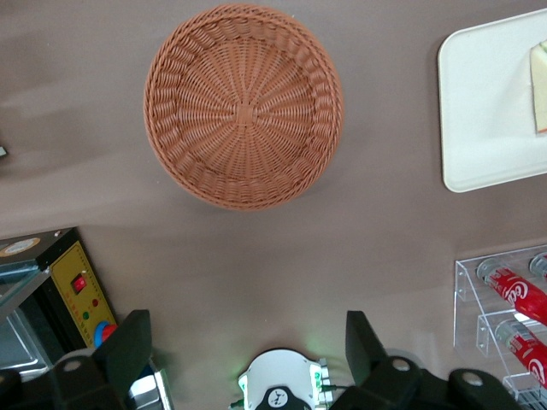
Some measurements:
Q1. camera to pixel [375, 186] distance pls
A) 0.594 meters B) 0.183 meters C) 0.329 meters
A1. A)

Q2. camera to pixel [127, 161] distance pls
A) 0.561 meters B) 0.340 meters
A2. A)

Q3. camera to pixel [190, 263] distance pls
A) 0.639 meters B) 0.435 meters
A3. A)

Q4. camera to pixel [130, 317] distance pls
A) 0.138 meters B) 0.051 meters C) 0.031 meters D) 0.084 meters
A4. A)

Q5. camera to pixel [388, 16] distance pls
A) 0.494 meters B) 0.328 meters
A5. A)

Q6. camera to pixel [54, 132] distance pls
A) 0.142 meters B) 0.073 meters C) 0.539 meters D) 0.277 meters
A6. C)

